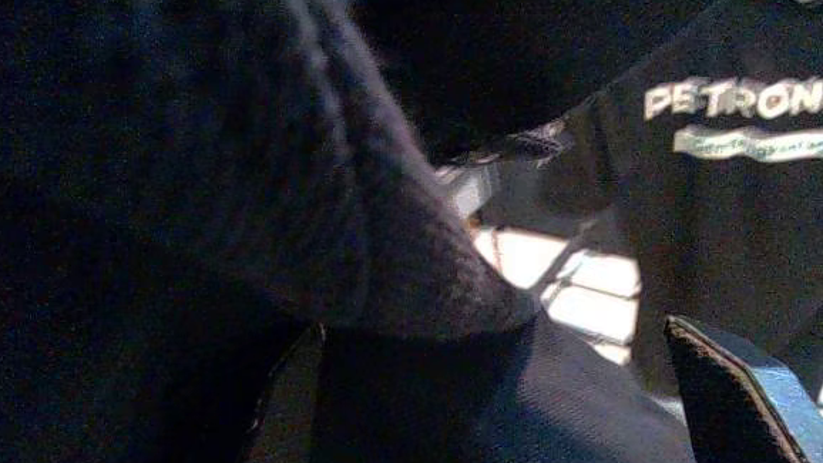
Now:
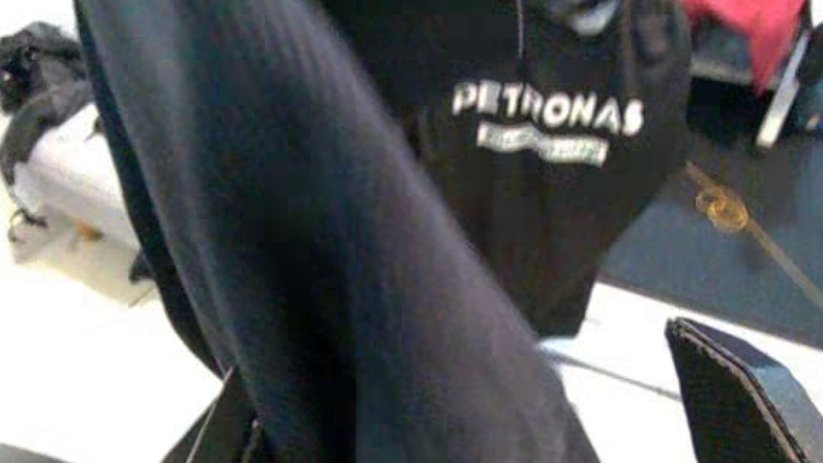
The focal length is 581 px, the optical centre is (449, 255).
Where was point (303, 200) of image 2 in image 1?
moved
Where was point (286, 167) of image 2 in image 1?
moved
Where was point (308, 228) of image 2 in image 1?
moved
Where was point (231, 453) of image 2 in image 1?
on the gripper
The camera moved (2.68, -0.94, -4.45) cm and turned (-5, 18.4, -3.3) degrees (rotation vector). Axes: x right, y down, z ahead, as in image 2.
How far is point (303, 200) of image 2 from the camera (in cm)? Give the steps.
Same point in image 1: it moved, so can't triangulate
Depth ≈ 6.5 cm
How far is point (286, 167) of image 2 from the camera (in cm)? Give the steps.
Same point in image 1: it moved, so can't triangulate
Depth ≈ 6.4 cm
